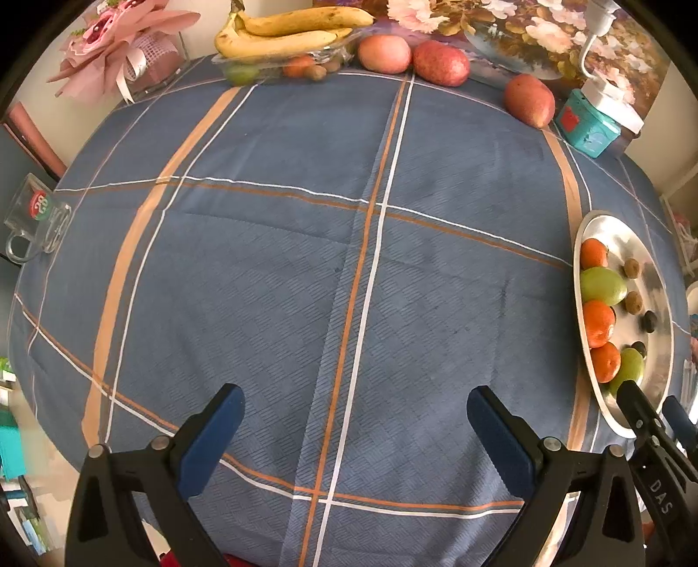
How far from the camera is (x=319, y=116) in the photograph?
0.723ft

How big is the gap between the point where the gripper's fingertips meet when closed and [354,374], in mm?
32

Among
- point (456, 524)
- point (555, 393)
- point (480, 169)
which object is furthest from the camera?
point (480, 169)

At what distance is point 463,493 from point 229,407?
0.159 metres

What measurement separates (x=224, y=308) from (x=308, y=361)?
0.070 meters

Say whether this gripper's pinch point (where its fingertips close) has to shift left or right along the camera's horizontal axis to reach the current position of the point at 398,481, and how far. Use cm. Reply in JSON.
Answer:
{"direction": "right", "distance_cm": 2.9}

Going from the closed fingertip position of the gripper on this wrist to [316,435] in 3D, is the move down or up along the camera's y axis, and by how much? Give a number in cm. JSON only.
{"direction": "down", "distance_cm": 4.5}

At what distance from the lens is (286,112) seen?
22.3 centimetres

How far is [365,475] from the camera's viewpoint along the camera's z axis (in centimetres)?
14.4

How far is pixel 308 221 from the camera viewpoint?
0.188 m

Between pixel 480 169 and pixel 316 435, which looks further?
pixel 480 169

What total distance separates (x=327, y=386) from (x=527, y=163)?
0.942ft

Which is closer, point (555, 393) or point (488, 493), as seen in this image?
point (488, 493)

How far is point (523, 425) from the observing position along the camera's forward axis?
71mm

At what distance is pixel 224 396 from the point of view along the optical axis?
8.7 centimetres

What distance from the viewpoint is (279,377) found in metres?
0.160

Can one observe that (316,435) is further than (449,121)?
No

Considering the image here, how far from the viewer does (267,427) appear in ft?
0.495

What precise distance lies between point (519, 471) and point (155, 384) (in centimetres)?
22.2

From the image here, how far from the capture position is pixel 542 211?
0.647ft

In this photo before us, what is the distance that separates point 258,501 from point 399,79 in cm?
44.6

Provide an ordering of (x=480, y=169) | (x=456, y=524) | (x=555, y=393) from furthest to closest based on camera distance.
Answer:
(x=480, y=169), (x=555, y=393), (x=456, y=524)

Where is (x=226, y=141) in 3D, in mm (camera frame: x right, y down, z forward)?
(-129, -167, 213)

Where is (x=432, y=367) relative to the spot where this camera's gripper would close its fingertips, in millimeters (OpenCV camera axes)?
(51, 5, 33)

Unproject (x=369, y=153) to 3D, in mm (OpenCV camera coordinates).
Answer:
(14, -133, 207)

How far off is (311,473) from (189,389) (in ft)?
0.329

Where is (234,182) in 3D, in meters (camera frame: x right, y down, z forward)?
(-0.102, -0.107, 0.198)
